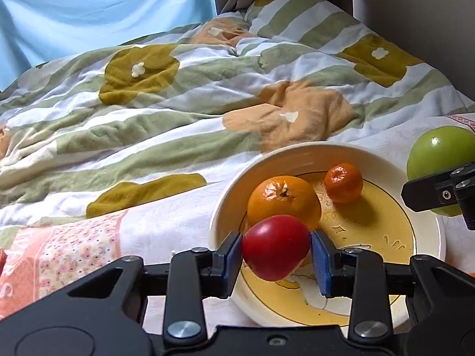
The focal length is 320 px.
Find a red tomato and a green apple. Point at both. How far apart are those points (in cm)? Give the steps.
Red tomato: at (276, 244), depth ≈ 13.6 cm
Green apple: at (442, 148), depth ≈ 16.4 cm
Gap in the image plane ≈ 10.4 cm
Depth gap = 16.4 − 13.6 = 2.8 cm
Straight-line distance = √(gap in the image plane² + depth gap²) = √(10.4² + 2.8²) = 10.8 cm
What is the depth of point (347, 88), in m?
0.747
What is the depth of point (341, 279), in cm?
10.1
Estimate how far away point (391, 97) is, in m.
0.731
